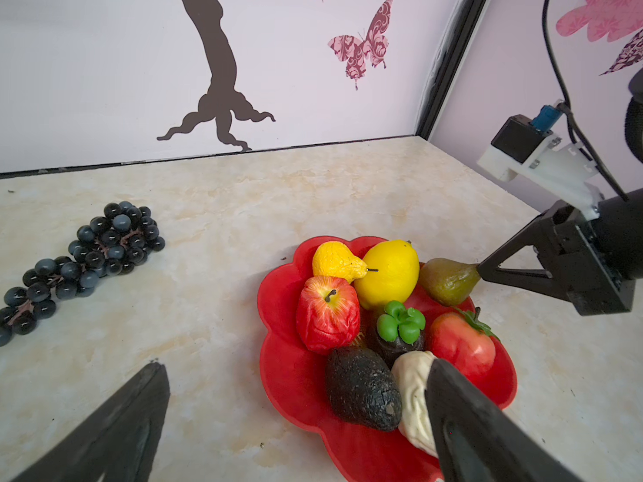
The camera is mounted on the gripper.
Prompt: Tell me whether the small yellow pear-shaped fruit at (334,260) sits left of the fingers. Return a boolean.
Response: False

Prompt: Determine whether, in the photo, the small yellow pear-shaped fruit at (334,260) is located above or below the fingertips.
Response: In the photo, the small yellow pear-shaped fruit at (334,260) is above the fingertips.

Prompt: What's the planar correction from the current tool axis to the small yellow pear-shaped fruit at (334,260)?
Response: Go 0.047 m to the right and 0.107 m down.

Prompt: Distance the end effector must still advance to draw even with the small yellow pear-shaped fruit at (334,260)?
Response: About 0.213 m, forward only.

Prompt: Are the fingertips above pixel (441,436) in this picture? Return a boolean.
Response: True.

